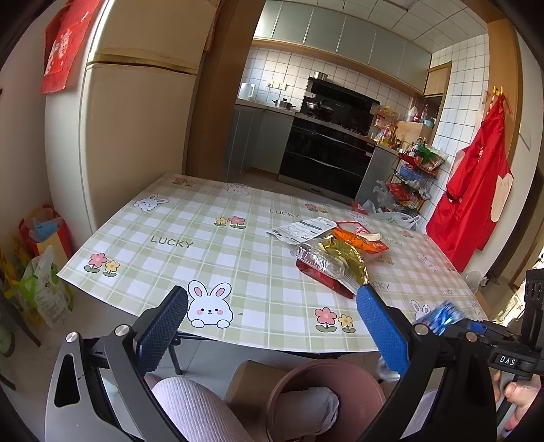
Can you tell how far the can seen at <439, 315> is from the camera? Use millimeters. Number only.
157
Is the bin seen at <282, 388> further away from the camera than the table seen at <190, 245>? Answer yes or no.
no
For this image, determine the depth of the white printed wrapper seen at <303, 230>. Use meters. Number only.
0.513
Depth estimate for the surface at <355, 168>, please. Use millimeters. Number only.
2075
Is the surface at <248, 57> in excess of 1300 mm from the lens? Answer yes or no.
yes
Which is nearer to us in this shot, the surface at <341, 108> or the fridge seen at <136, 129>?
fridge seen at <136, 129>
